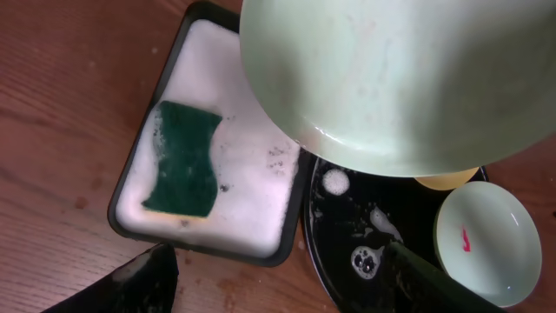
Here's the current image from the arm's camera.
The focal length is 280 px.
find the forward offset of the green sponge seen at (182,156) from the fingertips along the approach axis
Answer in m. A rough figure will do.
0.19 m.

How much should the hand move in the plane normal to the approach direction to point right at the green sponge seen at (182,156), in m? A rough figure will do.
0.10 m to the left and 0.06 m down.

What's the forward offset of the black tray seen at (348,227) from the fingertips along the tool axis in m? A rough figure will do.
0.23 m.

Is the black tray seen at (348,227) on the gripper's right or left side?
Right.

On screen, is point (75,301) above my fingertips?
No.

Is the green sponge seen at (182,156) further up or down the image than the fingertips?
Up.

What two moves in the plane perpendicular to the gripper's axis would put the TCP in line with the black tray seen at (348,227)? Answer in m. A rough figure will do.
0.09 m to the right and 0.18 m down.

